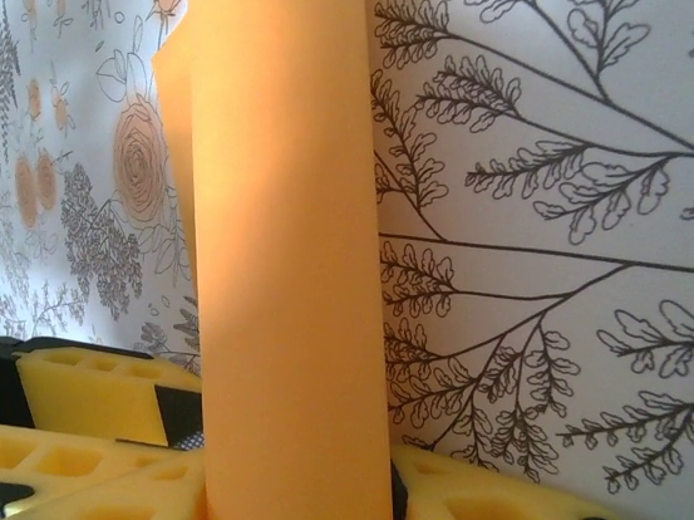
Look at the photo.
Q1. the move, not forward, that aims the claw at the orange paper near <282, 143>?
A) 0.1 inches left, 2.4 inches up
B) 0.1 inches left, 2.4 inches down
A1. A)

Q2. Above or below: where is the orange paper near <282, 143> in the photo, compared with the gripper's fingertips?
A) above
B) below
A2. A)

